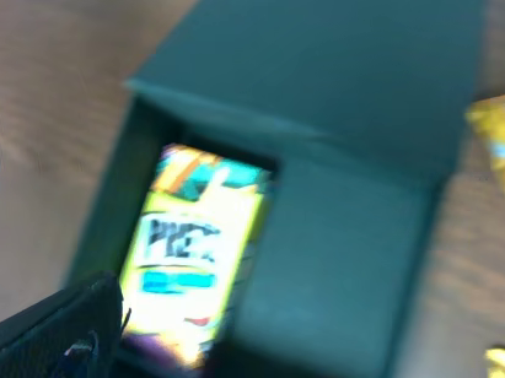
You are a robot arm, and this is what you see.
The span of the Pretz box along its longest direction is 12.7 cm.
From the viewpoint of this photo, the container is 28.5 cm away.
